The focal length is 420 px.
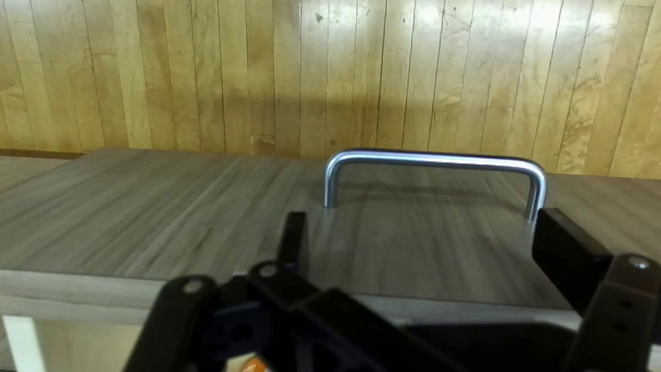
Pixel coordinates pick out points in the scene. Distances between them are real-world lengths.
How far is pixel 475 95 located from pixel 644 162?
412mm

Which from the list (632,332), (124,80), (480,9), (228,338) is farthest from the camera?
(124,80)

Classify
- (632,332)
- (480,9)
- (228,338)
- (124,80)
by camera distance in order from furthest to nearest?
1. (124,80)
2. (480,9)
3. (228,338)
4. (632,332)

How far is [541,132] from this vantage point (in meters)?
0.922

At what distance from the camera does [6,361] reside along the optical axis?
38.2cm

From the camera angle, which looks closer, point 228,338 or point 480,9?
point 228,338

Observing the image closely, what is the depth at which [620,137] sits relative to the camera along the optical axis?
2.988 ft

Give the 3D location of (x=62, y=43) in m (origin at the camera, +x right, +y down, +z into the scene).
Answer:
(-0.587, -0.312, 0.944)

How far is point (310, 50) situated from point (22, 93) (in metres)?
0.668

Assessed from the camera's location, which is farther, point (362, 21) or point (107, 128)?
point (107, 128)

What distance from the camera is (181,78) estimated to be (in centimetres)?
94.8

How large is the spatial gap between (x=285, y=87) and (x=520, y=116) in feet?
1.701

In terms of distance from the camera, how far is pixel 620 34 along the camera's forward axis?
2.754 feet

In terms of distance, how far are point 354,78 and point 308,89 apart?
10.3cm

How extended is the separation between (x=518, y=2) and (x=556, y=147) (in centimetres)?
32.1

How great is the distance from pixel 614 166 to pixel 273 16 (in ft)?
2.686

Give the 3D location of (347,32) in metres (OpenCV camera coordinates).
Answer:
(0.035, -0.323, 0.889)

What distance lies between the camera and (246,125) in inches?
38.21

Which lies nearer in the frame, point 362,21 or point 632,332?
point 632,332

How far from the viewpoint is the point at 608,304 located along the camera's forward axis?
0.301 ft

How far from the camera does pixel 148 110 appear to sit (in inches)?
38.39

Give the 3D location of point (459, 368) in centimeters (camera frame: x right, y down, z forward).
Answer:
(2.3, 3.2, 7.4)

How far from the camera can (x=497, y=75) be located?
0.890 m
